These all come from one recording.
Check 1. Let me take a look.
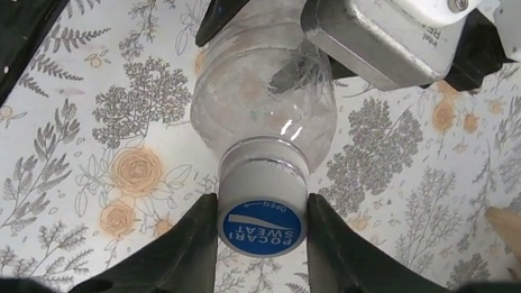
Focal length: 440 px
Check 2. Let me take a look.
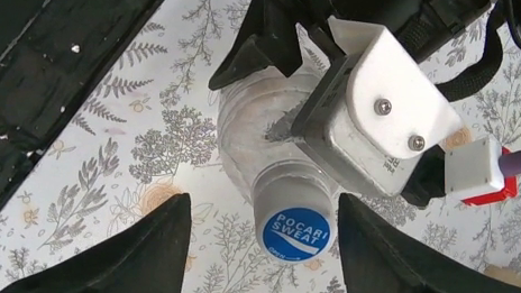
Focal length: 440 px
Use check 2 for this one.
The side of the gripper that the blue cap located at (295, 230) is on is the right.
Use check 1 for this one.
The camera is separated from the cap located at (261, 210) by 133 millimeters.
